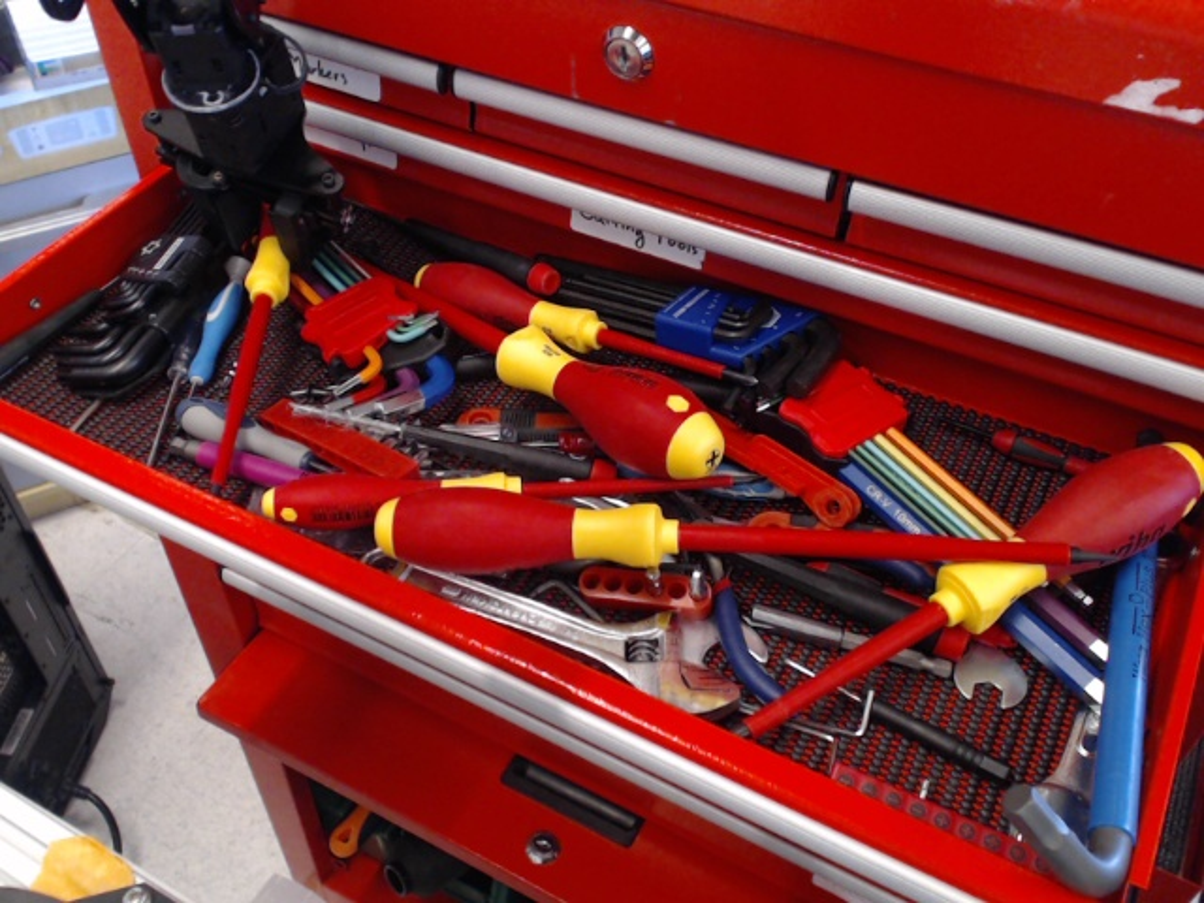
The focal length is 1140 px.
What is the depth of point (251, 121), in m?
0.491
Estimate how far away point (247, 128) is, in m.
0.490
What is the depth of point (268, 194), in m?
0.529
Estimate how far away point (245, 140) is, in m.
0.492
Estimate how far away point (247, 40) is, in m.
0.461
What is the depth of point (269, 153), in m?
0.513
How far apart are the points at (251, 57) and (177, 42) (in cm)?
3.8
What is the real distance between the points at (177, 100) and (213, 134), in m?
0.026
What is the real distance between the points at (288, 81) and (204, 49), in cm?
5.6
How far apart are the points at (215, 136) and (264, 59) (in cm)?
4.0
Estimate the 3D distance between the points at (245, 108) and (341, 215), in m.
0.062
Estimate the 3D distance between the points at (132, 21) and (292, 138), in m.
0.091
